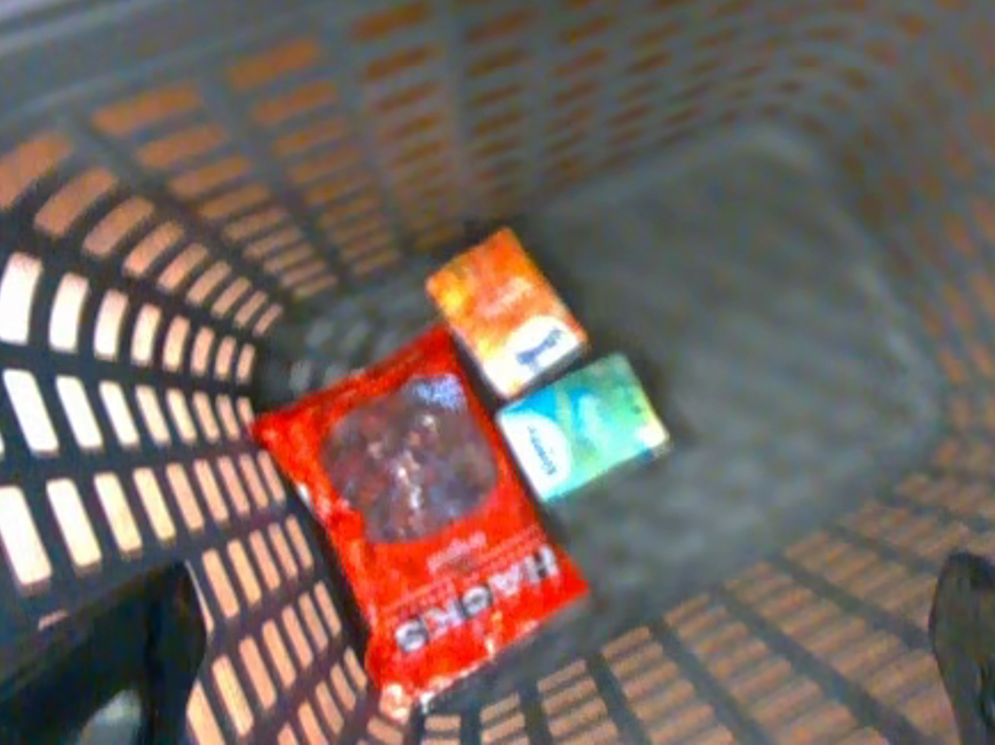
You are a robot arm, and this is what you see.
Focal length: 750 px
Question: In the real world, how wide is the yellow snack bag at (521,335)?
Answer: Approx. 5.3 cm.

Question: The yellow snack bag at (521,335) length?
Answer: Approx. 7.8 cm.

